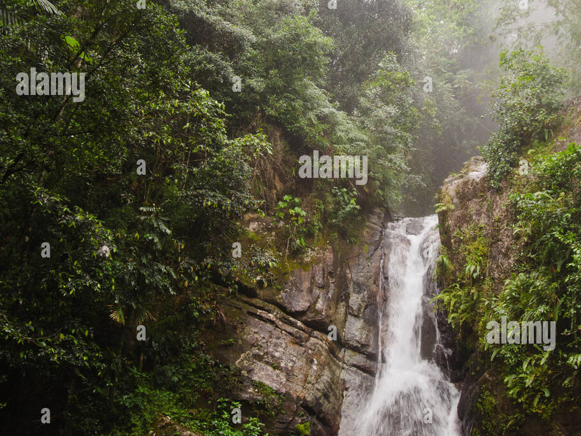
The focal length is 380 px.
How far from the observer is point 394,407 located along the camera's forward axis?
413 inches

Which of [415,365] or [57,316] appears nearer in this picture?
[57,316]

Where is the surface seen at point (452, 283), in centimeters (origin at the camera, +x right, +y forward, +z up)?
(469, 1064, -187)

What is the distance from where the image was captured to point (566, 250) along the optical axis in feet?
23.3

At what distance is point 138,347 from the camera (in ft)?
27.9

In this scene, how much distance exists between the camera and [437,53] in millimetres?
26629

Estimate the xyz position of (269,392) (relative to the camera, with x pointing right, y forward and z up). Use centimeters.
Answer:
(-41, 899, -394)

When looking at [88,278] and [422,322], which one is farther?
[422,322]

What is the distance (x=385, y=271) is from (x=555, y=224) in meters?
6.71

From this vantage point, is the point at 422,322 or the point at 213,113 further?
the point at 422,322

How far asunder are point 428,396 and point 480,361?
224 cm

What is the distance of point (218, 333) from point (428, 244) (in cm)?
849

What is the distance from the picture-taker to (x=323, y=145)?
42.9ft

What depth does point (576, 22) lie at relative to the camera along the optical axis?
13034 mm

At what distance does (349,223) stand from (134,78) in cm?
854

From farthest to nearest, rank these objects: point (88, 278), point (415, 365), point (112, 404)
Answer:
point (415, 365), point (112, 404), point (88, 278)

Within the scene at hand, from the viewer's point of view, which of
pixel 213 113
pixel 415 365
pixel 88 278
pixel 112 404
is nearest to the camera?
pixel 88 278

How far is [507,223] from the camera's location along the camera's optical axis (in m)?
9.27

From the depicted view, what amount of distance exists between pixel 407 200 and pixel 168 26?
61.8ft

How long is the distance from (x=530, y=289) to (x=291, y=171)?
7.80m

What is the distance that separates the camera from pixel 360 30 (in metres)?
17.9

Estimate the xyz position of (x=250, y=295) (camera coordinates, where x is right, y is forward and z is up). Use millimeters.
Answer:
(-993, 10259, -1994)

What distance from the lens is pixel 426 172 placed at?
25.4m
